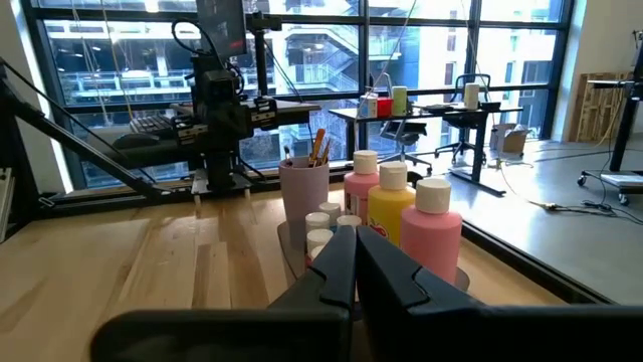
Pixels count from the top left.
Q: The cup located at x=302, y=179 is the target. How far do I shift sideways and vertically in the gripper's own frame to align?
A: 4.6 centimetres left and 10.4 centimetres down.
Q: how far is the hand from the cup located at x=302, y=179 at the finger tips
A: 35.3 centimetres.
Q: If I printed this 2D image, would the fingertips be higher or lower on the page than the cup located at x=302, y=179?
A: Lower.
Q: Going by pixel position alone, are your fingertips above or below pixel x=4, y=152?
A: Below.
